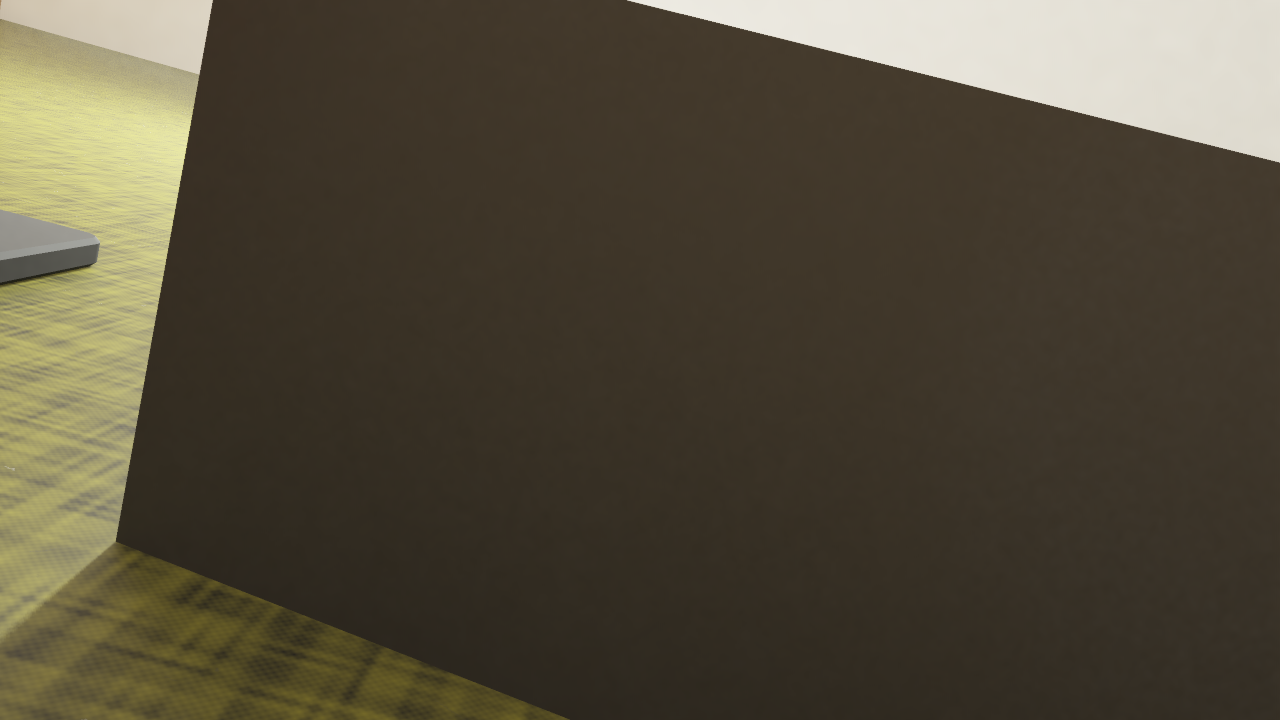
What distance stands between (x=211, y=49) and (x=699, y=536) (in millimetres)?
120

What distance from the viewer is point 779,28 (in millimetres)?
3462

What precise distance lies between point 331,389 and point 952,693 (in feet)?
0.385

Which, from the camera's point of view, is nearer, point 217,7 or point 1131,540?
point 1131,540

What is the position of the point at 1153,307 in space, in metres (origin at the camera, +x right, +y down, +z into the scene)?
(0.075, -0.008, 0.140)

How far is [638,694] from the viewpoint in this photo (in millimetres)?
166

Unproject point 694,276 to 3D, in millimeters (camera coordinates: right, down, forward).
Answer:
(9, -13, 154)

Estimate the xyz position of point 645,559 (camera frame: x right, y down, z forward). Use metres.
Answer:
(0.001, 0.034, 0.163)

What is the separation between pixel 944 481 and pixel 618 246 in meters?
0.064

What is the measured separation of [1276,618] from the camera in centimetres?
14.2

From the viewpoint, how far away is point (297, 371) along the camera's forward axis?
17.2cm

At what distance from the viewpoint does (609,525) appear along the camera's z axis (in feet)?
0.535

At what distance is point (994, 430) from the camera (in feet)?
0.483

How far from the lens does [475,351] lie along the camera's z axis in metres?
0.164

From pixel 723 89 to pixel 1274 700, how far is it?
4.89 inches

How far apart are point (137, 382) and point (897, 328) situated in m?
0.222

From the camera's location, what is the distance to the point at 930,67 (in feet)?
11.413

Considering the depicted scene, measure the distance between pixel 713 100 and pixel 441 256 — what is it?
5.3 centimetres

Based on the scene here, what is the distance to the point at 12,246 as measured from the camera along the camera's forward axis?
334 millimetres

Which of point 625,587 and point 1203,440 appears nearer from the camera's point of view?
point 1203,440
